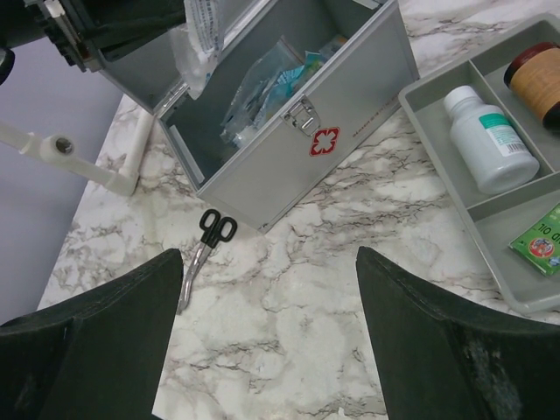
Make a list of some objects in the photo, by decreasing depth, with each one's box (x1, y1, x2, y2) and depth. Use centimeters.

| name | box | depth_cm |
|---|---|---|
| black handled scissors | [177, 209, 238, 315] | 46.4 |
| clear plastic bag | [319, 35, 347, 60] | 45.2 |
| clear plastic bag | [221, 38, 303, 147] | 43.6 |
| metal first aid box | [104, 0, 418, 232] | 35.7 |
| gray plastic tray | [399, 14, 560, 313] | 29.6 |
| brown jar | [504, 42, 560, 131] | 28.2 |
| white pill bottle | [444, 86, 540, 195] | 26.8 |
| green packet | [509, 203, 560, 276] | 25.5 |

